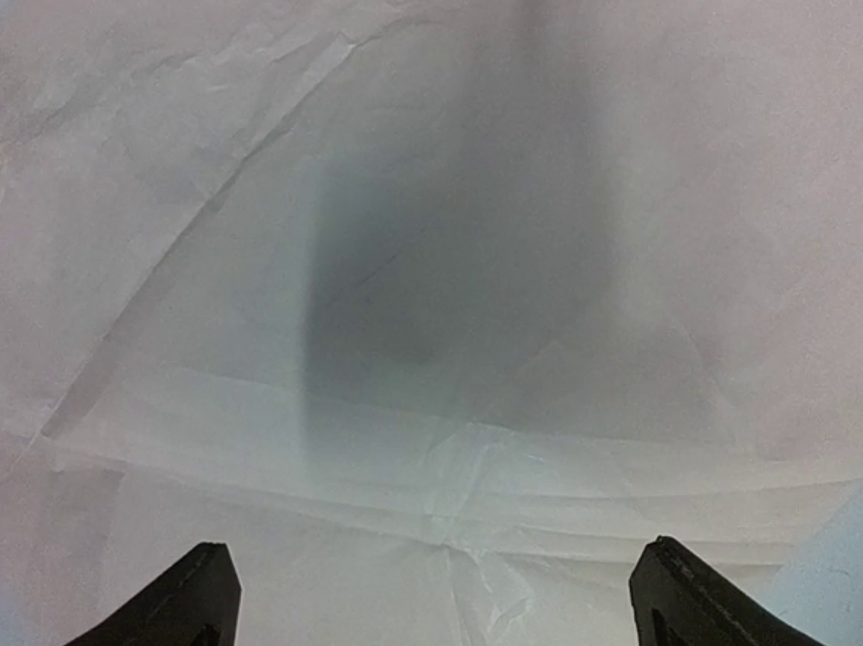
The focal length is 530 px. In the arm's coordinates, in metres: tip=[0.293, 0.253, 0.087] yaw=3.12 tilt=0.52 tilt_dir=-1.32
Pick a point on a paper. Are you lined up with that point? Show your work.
Paper: at (415, 281)
Going straight down, the gripper lands at: (479, 463)
Error right in the picture ≈ -0.022 m
Error up in the picture ≈ 0.066 m
Picture right, in the arm's axes = (cos(yaw), sin(yaw)) = (cos(3.12), sin(3.12)) = (-1.000, 0.022)
Picture up, in the arm's axes = (-sin(yaw), cos(yaw)) = (-0.022, -1.000)
Move = error right × picture right + error up × picture up = -0.022 × (-1.000, 0.022) + 0.066 × (-0.022, -1.000) = (0.021, -0.066) m
New position = tip + move = (0.293, 0.253) + (0.021, -0.066) = (0.314, 0.187) m
Distance to move = √(0.021² + (-0.066)²) = 0.069 m
Lined up (within 0.02 m)? 0.069 ≥ 0.02, so no
